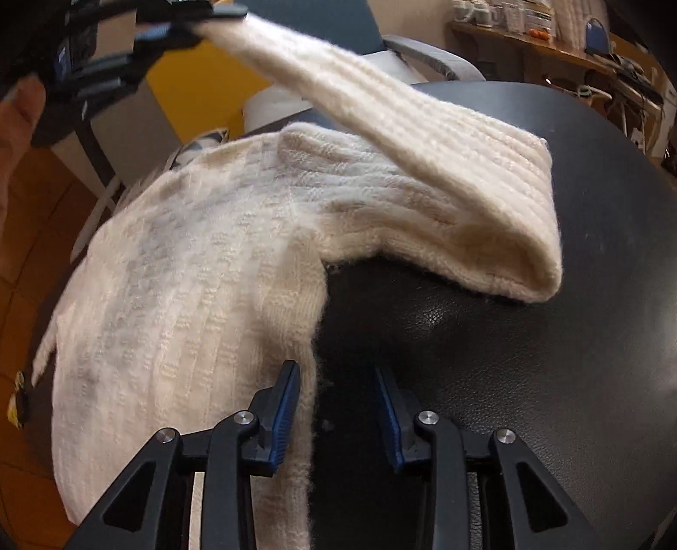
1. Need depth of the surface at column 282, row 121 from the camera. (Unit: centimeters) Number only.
34.7
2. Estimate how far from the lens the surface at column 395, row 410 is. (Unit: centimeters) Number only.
8.0
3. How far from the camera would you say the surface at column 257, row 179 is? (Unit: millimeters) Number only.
240
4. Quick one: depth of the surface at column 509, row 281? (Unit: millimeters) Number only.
134
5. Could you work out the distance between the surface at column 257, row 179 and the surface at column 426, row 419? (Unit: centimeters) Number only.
24.4
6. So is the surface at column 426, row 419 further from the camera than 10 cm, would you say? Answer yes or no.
No
